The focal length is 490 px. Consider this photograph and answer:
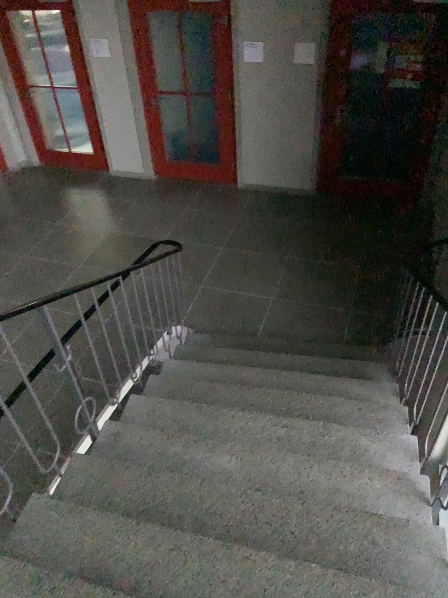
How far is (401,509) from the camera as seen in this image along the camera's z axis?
2102 mm

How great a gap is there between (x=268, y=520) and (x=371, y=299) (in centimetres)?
304

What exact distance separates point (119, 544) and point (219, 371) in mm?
1749

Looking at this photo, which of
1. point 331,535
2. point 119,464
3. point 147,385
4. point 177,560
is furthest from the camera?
point 147,385

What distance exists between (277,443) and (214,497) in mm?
564

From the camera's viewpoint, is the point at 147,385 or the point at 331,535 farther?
the point at 147,385

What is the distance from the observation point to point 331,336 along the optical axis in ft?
13.9

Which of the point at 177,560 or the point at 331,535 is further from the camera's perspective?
the point at 331,535

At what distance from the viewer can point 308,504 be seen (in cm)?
211

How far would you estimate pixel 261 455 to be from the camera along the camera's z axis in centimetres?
245

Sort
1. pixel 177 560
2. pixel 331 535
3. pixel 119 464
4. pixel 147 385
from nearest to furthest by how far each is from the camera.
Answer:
pixel 177 560 → pixel 331 535 → pixel 119 464 → pixel 147 385

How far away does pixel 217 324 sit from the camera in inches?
172

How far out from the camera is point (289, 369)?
11.8 feet

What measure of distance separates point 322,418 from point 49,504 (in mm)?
1552

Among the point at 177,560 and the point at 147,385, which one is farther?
the point at 147,385

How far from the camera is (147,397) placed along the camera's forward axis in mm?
3008

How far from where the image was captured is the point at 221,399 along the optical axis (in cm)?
304

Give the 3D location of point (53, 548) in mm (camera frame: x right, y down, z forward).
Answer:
(-607, 917, 1771)

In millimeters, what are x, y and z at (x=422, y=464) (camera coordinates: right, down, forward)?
(975, 842, 2418)

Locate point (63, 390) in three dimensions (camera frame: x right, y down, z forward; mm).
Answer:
(-951, 579, 2939)

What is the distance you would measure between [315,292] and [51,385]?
105 inches

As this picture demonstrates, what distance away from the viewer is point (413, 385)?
3.08 meters

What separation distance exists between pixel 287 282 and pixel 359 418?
226 centimetres
